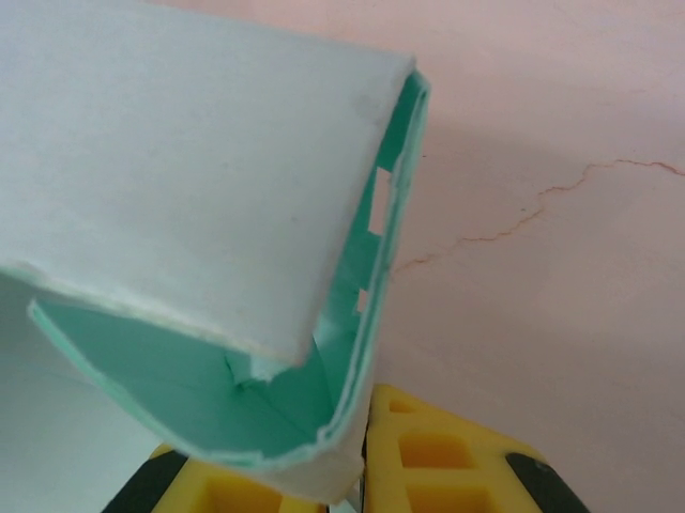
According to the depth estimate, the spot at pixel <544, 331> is five inches from the camera.
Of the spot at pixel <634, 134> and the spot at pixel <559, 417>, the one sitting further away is the spot at pixel <634, 134>.
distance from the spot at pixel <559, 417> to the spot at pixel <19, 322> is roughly seven inches
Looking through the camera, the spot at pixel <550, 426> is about five inches away.
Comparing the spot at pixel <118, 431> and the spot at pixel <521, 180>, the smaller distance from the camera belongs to the spot at pixel <118, 431>.
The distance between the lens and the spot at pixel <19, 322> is six inches.
